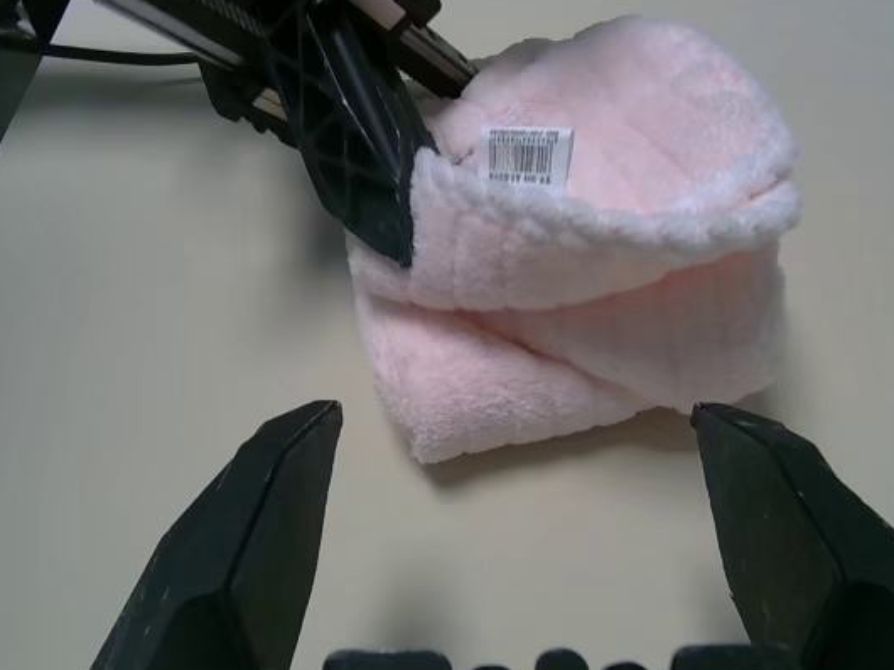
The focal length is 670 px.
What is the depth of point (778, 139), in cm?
14.8
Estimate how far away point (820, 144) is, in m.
0.282
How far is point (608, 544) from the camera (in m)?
0.164
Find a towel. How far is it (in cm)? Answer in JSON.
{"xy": [623, 253], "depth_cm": 13.9}
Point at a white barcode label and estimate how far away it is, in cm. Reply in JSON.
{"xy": [527, 151], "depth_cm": 16.4}
